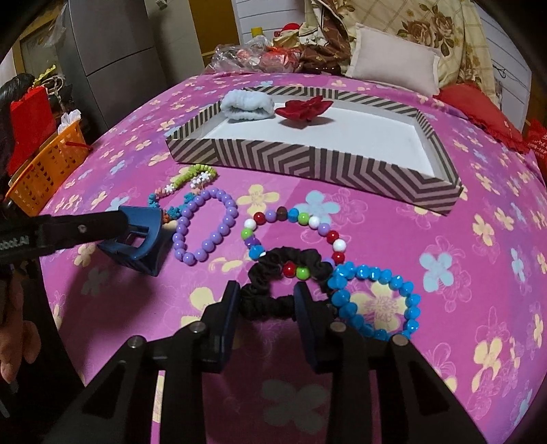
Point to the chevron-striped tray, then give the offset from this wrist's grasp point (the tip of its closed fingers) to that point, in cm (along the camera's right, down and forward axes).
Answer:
[308, 163], offset (3.9, -10.0, 4.9)

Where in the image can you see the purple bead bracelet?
(205, 225)

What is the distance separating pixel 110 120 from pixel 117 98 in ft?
0.493

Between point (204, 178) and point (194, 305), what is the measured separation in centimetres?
12.9

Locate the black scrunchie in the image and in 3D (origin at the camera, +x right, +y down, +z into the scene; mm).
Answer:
(274, 283), at (7, 34, 137)

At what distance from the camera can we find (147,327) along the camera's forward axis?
12.6 cm

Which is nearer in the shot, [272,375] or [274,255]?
[272,375]

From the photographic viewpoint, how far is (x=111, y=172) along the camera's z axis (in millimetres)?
294

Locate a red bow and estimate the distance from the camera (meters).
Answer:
[303,109], 0.257 meters

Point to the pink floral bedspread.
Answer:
(479,273)

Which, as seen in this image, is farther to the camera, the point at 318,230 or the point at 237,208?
the point at 237,208

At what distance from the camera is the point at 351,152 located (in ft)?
0.717

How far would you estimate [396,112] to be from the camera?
0.260m

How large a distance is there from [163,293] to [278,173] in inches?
6.11

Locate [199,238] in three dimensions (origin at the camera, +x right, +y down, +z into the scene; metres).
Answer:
(-0.054, 0.004, 0.170)

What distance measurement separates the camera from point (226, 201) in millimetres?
186

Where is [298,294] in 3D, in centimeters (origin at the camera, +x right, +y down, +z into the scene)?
(1.9, 3.2, 10.7)

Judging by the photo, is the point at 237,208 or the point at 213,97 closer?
the point at 237,208

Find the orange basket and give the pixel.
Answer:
(44, 170)

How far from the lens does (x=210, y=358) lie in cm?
6.4

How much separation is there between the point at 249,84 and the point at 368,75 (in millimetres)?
506

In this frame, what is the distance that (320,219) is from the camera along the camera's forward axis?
16.5 centimetres

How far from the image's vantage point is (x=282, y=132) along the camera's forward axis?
10.41 inches
